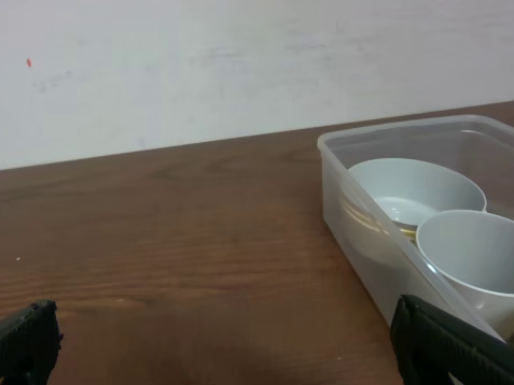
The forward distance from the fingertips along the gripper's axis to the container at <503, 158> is 23.6 cm.
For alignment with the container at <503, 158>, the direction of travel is right.
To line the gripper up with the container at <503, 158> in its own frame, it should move 26.8 cm right and 4.2 cm down.
